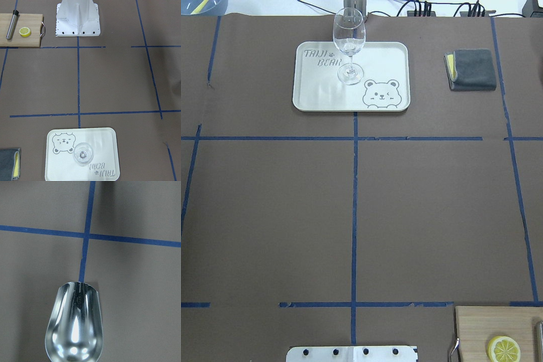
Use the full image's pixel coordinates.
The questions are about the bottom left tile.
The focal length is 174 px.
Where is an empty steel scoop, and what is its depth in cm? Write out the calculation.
Position in the image: (75, 324)
Edges: (49, 322), (101, 322)
Apparent span = 101 - 49 = 52 px
Actual span ~ 9.3 cm
Distance from the camera = focal length * actual span / apparent span = 174 * 9.3 / 52 = 31.1 cm
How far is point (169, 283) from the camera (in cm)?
32.3
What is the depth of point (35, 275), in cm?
34.3
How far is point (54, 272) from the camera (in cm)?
34.0
